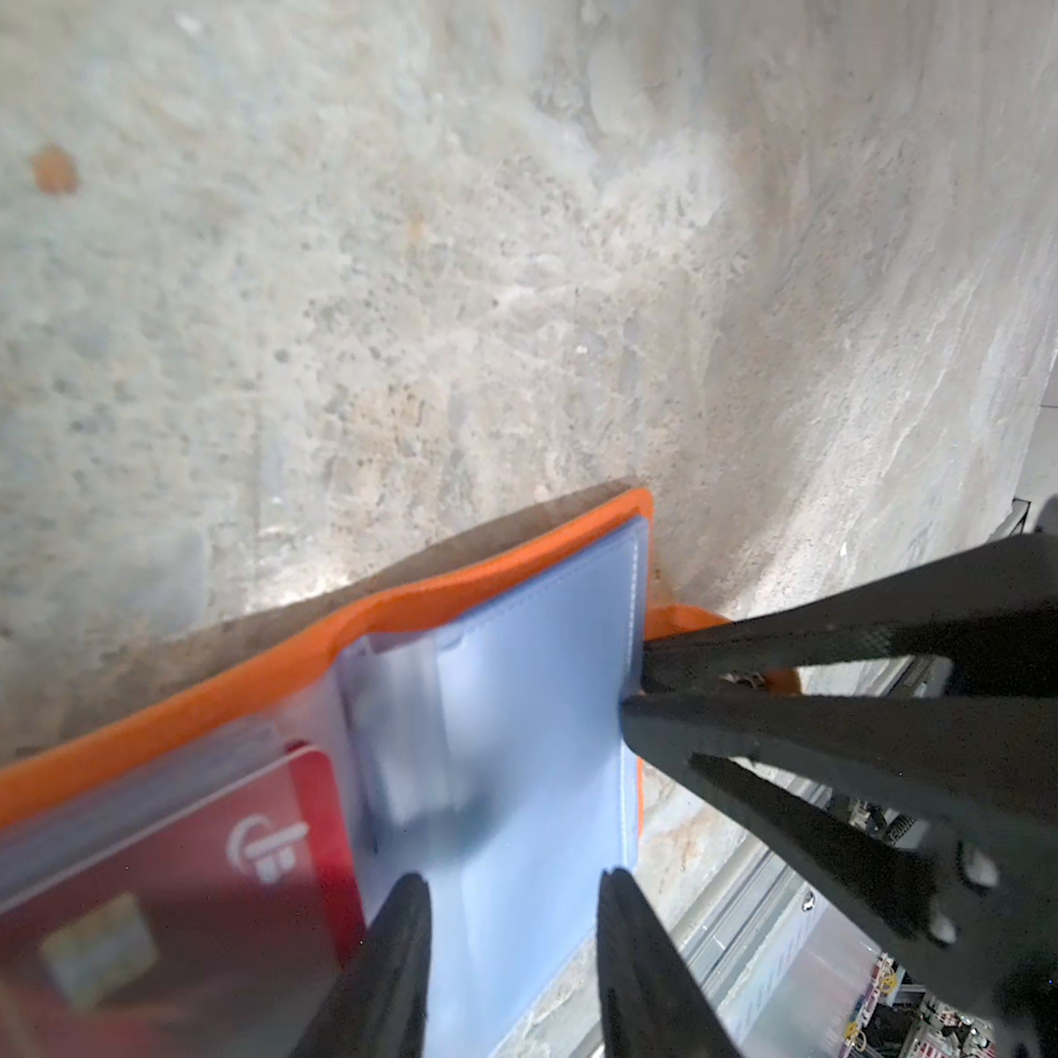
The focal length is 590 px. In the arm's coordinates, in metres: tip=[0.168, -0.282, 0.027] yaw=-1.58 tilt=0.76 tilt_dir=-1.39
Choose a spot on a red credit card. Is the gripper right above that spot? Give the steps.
Red credit card: pixel (181, 949)
Going straight down, the gripper lands at: (461, 862)
Gap right in the picture ≈ -0.041 m
Gap up in the picture ≈ 0.018 m (measured parallel to the ground, though from here the point appears below the landing spot)
Picture right, in the arm's axes = (cos(yaw), sin(yaw)) = (cos(-1.58), sin(-1.58)) = (-0.009, -1.000)
Picture up, in the arm's axes = (-sin(yaw), cos(yaw)) = (1.000, -0.009)
Move = gap right × picture right + gap up × picture up = -0.041 × (-0.009, -1.000) + 0.018 × (1.000, -0.009) = (0.018, 0.041) m
Target = tip + move = (0.168, -0.282) + (0.018, 0.041) = (0.186, -0.241) m
Length of the move = √(0.018² + 0.041²) = 0.045 m
Lined up (within 0.02 m)? 0.045 ≥ 0.02, so no
